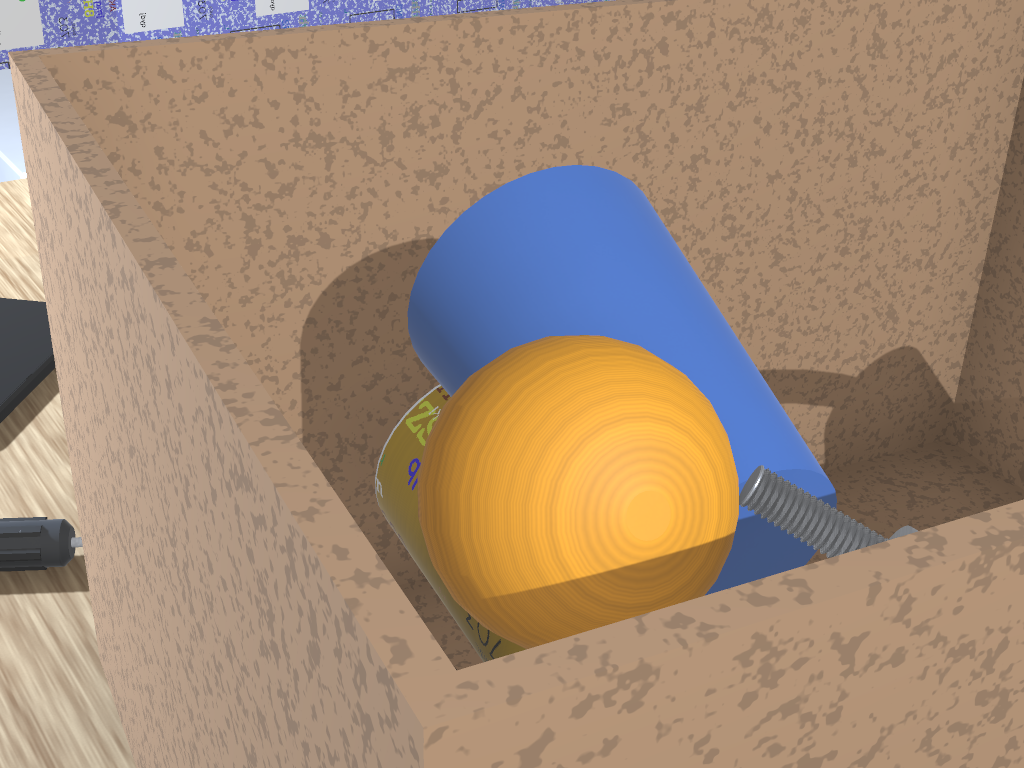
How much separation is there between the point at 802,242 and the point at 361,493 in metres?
0.20

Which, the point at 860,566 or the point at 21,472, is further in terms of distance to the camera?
the point at 21,472

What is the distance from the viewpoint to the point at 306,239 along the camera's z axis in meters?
0.44

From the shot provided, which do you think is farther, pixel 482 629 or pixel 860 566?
pixel 482 629

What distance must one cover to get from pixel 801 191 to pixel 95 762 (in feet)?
1.09

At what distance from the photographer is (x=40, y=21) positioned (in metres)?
3.06

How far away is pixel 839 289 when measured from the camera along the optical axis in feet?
1.83

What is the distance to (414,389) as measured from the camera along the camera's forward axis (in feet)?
1.59

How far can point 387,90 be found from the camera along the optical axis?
42.8cm

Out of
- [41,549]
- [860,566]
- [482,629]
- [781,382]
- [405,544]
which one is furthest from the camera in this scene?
[781,382]

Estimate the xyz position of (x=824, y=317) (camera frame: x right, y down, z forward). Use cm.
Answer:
(13.1, -2.8, 56.2)

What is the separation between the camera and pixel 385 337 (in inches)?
18.46

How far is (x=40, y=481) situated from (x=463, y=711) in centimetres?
48.2

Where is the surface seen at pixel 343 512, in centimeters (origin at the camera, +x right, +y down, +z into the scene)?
(-2.3, 1.7, 18.0)

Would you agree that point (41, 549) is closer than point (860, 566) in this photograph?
No

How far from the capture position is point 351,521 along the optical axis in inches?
7.01

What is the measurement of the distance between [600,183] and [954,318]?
0.29 m

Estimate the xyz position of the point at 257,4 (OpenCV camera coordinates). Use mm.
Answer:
(-642, -957, 3373)

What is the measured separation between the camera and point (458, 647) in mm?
490

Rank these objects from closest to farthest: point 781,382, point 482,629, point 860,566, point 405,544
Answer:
point 860,566 < point 482,629 < point 405,544 < point 781,382

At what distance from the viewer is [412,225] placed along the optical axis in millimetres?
454

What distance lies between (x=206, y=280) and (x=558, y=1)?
3699mm

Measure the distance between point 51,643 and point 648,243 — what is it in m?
0.28
